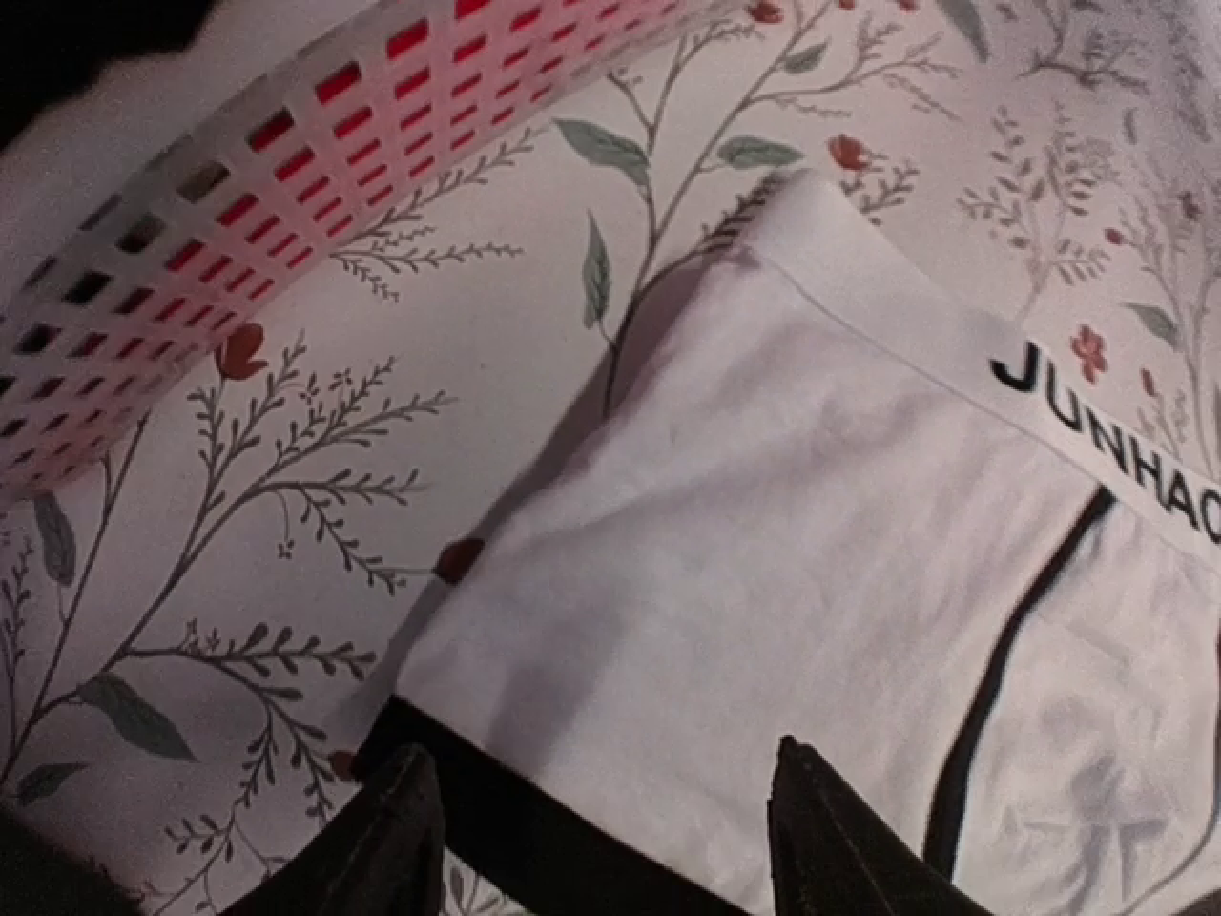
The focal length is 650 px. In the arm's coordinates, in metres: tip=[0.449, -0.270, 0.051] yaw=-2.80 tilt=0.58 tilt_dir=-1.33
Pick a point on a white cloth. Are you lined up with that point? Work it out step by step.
White cloth: at (794, 544)
Where the gripper would land: (595, 709)
Offset right in the picture ~ 0.046 m
Offset up in the picture ~ 0.036 m
Picture right, in the arm's axes = (cos(yaw), sin(yaw)) = (cos(-2.80), sin(-2.80)) = (-0.942, -0.335)
Picture up, in the arm's axes = (-sin(yaw), cos(yaw)) = (0.335, -0.942)
Move = offset right * picture right + offset up * picture up = 0.046 * (-0.942, -0.335) + 0.036 * (0.335, -0.942) = (-0.031, -0.049) m
Target = tip + move = (0.449, -0.270) + (-0.031, -0.049) = (0.418, -0.319) m
Length of the move = sqrt((-0.031)**2 + (-0.049)**2) = 0.058 m
Lined up (within 0.02 m)? 0.058 >= 0.02, so no
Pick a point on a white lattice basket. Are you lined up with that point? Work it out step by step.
White lattice basket: at (413, 84)
Where the gripper would land: (595, 709)
Offset right in the picture ~ -0.032 m
Offset up in the picture ~ 0.112 m
Picture right, in the arm's axes = (cos(yaw), sin(yaw)) = (cos(-2.80), sin(-2.80)) = (-0.942, -0.335)
Picture up, in the arm's axes = (-sin(yaw), cos(yaw)) = (0.335, -0.942)
Move = offset right * picture right + offset up * picture up = -0.032 * (-0.942, -0.335) + 0.112 * (0.335, -0.942) = (0.068, -0.095) m
Target = tip + move = (0.449, -0.270) + (0.068, -0.095) = (0.517, -0.365) m
Length of the move = sqrt(0.068**2 + (-0.095)**2) = 0.117 m
Lined up (within 0.02 m)? 0.117 >= 0.02, so no
